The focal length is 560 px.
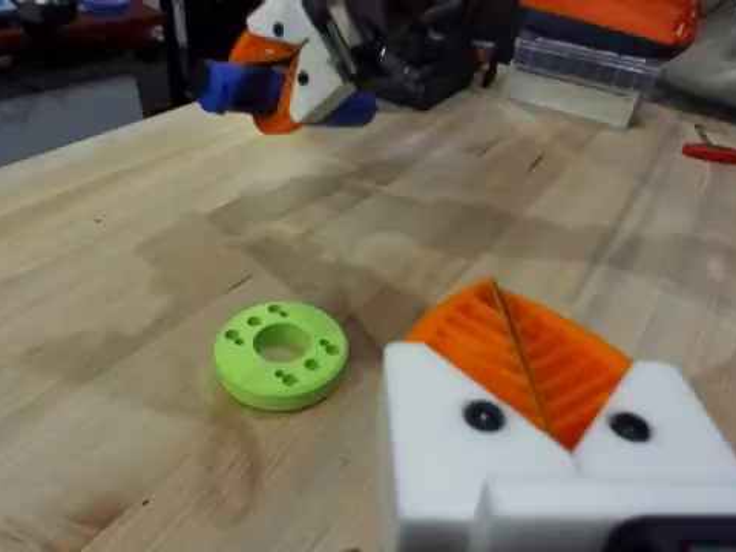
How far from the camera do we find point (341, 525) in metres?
0.297

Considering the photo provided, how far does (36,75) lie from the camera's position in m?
1.435

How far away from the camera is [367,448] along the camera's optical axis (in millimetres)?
336

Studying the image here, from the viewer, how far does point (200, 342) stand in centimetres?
39.4

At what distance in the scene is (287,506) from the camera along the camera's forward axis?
0.991ft

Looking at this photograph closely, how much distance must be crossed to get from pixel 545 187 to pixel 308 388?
40.5 centimetres

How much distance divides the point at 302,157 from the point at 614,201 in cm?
34.9

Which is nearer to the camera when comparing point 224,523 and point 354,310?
point 224,523

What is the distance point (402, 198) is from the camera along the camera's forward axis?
58.1cm

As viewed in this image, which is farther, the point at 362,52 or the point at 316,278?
the point at 316,278

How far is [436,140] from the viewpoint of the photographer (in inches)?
27.80

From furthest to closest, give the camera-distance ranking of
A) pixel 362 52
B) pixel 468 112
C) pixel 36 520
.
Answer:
1. pixel 468 112
2. pixel 362 52
3. pixel 36 520

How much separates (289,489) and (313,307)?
156 millimetres

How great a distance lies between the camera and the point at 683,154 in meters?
0.737

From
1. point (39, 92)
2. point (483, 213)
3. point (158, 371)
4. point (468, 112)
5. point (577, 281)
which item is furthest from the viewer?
point (39, 92)

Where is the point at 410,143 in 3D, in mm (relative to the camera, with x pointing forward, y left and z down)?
(695, -52, -165)

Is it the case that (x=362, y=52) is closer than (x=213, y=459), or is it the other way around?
(x=213, y=459)

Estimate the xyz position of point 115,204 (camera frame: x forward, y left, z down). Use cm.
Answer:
(52.9, 24.0, -6.8)

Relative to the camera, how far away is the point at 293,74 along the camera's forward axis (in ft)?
1.386

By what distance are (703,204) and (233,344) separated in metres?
0.542

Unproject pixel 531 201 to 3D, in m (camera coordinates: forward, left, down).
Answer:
(0.601, -0.175, -0.079)

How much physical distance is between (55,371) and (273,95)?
0.824 feet

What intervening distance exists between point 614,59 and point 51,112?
132.4 centimetres
